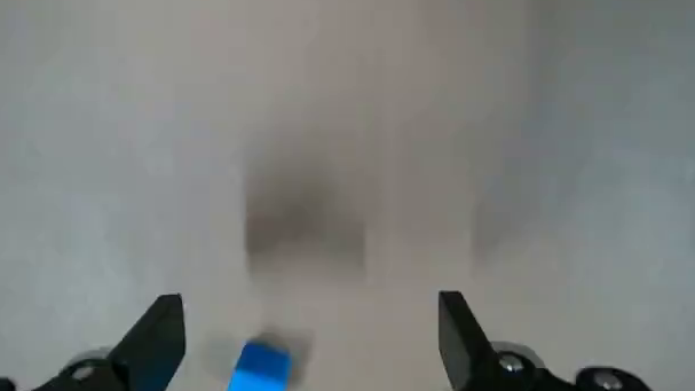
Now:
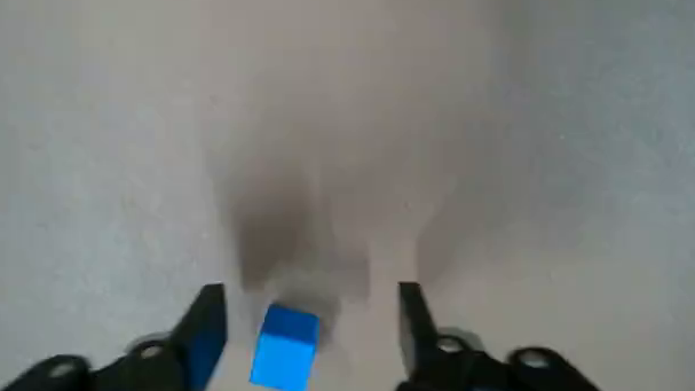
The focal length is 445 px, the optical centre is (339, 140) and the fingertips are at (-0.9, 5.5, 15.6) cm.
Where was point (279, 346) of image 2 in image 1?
[250, 383]
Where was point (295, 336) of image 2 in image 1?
[267, 374]
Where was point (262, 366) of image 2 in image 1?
out of view
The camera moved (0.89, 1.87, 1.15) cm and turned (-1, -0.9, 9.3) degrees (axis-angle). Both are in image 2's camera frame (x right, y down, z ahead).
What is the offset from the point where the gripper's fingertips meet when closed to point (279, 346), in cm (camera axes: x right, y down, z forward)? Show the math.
Same point in image 1: (250, 383)
Lens distortion: small
Without the rotation = (250, 383) rotated by (1, 0.9, -9.3) degrees = (297, 383)
Disparity in y = 383 − 346 = 37 px
Pixels from centre = 383 − 140 = 243 px
Depth = (focal length × move down − pixels from centre × move ahead) / disparity = (445 × 1.87 − 243 × 1.15) / 37 = (832.15 − 279.45) / 37 = 552.7 / 37 = 14.9 cm
Right of the camera = (x − centre x) × depth / focal length = (279 − 339) × 14.9 / 445 = -2.0 cm
Down from the camera = (y − centre y) × depth / focal length = (346 − 140) × 14.9 / 445 = 6.9 cm
Offset = (right, down, depth) − fingertips = (-2.0, 6.9, 14.9) − (-0.9, 5.5, 15.6) = (-1.1, 1.4, -0.7) cm
Would closing now pinch that exact spot? maybe
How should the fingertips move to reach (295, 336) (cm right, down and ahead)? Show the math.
Same point in image 1: (267, 374)
Lens distortion: small
Without the rotation = (267, 374) rotated by (1, 0.9, -9.3) degrees = (312, 372)
Disparity in y = 372 − 336 = 36 px
Pixels from centre = 372 − 140 = 232 px
Depth = (focal length × move down − pixels from centre × move ahead) / disparity = (445 × 1.87 − 232 × 1.15) / 36 = (832.15 − 266.8) / 36 = 565.35 / 36 = 15.7 cm
Right of the camera = (x − centre x) × depth / focal length = (295 − 339) × 15.7 / 445 = -1.6 cm
Down from the camera = (y − centre y) × depth / focal length = (336 − 140) × 15.7 / 445 = 6.9 cm
Offset = (right, down, depth) − fingertips = (-1.6, 6.9, 15.7) − (-0.9, 5.5, 15.6) = (-0.7, 1.4, 0.1) cm
Would closing now pinch that exact spot? maybe
